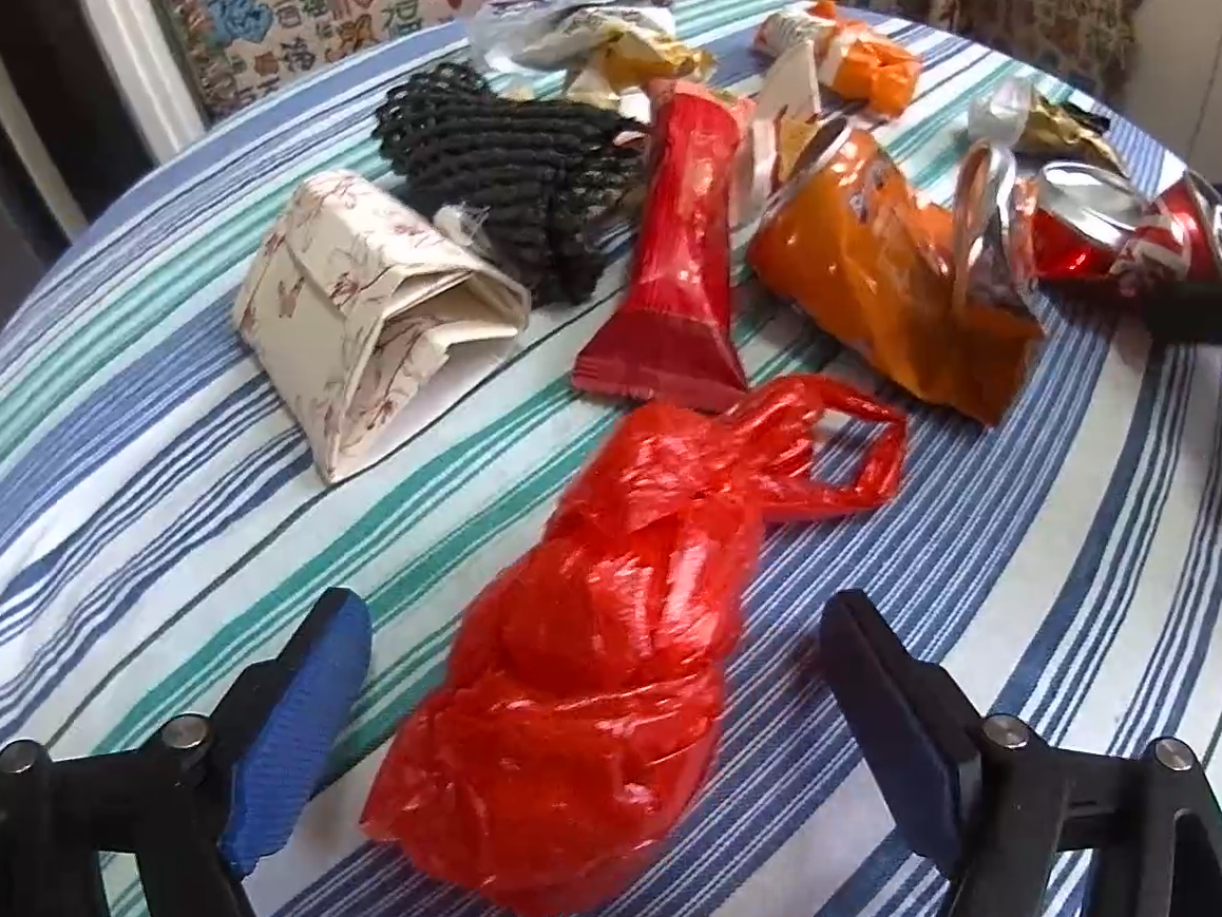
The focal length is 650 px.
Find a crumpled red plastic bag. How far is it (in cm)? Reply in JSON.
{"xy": [597, 662], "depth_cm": 8.4}
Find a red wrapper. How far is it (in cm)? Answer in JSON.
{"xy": [683, 250], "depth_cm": 15.4}
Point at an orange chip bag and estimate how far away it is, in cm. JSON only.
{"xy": [894, 282], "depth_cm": 14.5}
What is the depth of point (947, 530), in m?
0.123
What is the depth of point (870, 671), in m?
0.087
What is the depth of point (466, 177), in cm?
17.7
